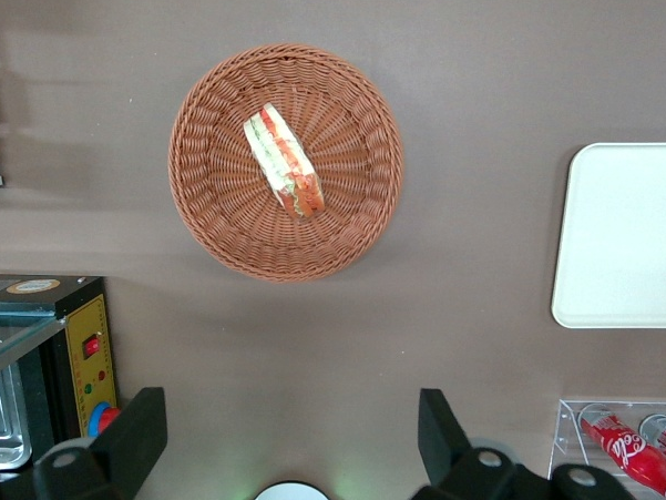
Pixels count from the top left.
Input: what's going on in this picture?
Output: a gripper camera looks down on a grey surface with a wrapped sandwich in a round woven basket, a white tray, a black and yellow appliance, and red bottles in a clear holder.
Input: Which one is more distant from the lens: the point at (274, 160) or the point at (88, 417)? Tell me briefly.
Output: The more distant is the point at (88, 417).
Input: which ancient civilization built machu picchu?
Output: the inca
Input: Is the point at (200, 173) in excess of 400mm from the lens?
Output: yep
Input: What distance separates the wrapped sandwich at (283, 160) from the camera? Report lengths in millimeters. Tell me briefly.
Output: 484mm from the camera.
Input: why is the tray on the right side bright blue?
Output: it isn't blue, the tray on the right is white.
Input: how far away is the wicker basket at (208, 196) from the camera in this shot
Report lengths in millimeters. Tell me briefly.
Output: I'd say 580mm.
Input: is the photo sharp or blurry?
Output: mostly sharp and evenly lit
